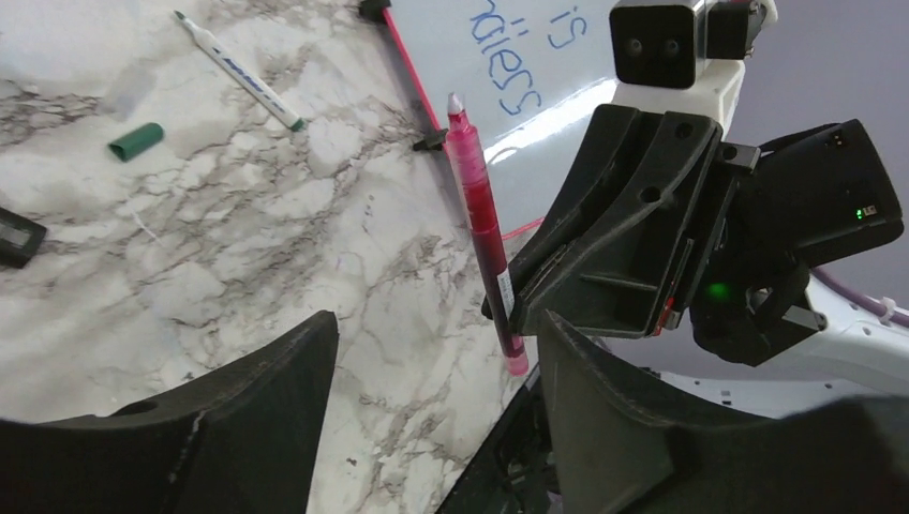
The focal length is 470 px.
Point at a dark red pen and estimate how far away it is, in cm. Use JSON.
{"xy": [462, 139], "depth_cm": 12.3}
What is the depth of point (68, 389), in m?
0.230
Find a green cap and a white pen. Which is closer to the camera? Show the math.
Green cap: at (146, 136), depth: about 28.2 cm
White pen: at (203, 38), depth: about 33.5 cm
Comparison: 28.2 < 33.5
Answer: green cap
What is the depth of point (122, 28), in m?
0.296
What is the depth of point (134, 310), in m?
0.262
